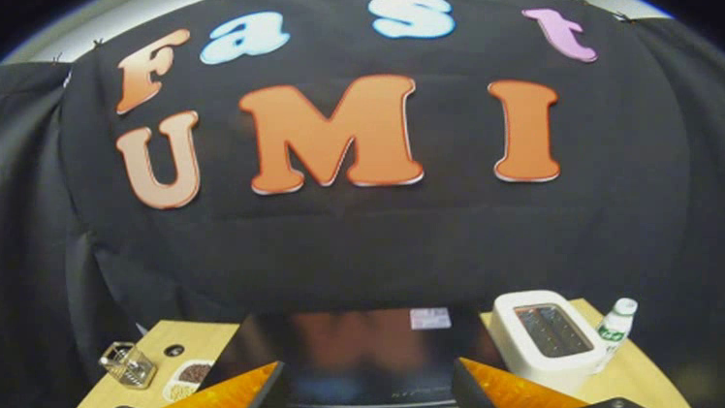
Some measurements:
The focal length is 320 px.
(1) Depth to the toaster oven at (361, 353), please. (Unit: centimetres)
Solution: Around 32.6 centimetres
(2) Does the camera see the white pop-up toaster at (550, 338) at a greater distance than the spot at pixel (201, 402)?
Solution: Yes
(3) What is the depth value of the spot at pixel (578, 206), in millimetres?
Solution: Around 624 millimetres
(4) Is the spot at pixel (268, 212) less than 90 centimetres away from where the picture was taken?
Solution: Yes
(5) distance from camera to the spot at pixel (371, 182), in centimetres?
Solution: Around 65.6 centimetres
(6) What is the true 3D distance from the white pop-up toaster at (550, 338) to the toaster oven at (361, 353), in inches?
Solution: Around 10.6 inches
